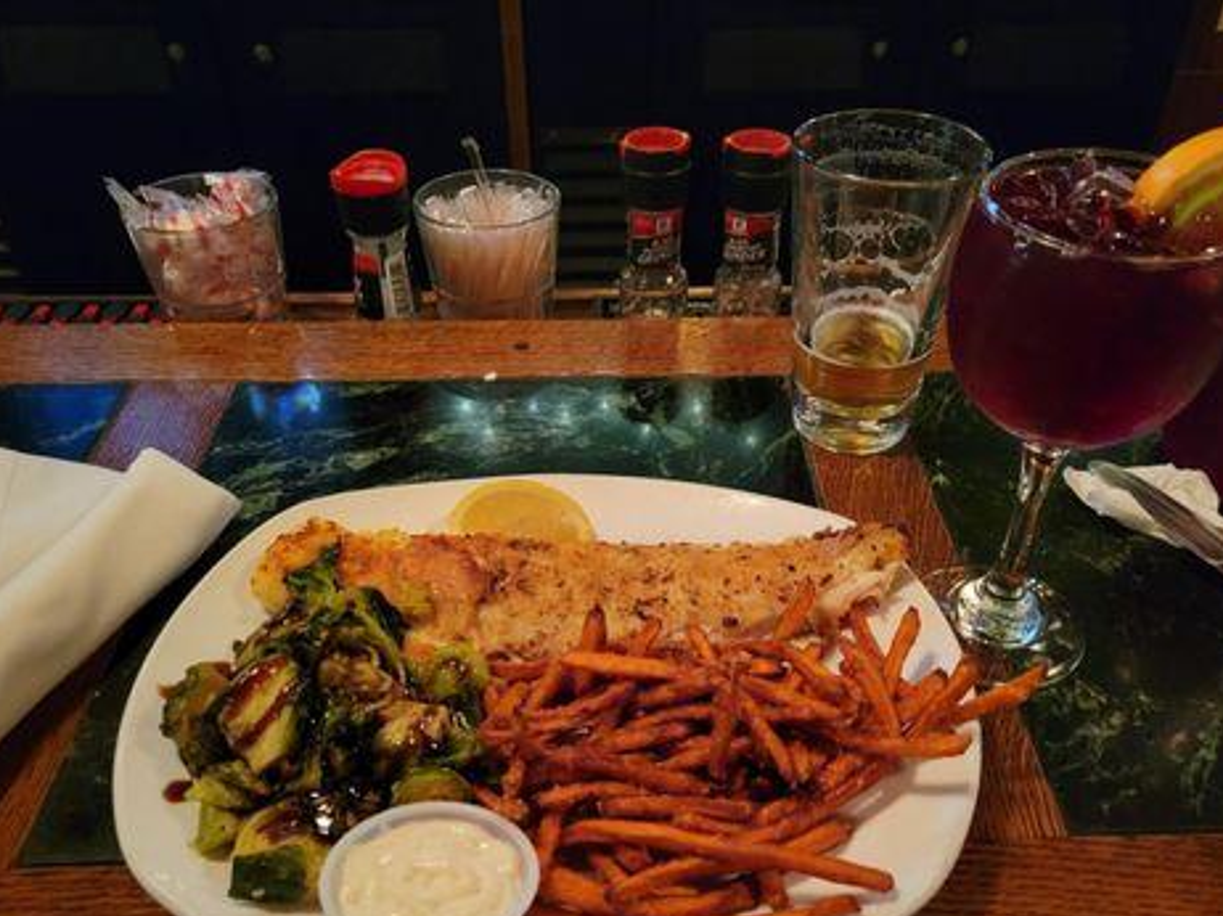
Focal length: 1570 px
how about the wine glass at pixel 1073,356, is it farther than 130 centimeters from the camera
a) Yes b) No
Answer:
b)
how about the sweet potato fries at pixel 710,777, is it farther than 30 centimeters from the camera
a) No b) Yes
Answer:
b)
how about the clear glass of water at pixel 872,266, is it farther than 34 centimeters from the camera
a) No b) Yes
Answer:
b)
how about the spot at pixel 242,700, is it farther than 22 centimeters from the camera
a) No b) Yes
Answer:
b)
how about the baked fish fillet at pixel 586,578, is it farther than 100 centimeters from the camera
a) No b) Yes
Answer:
a)
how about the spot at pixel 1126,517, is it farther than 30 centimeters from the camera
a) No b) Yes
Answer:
b)
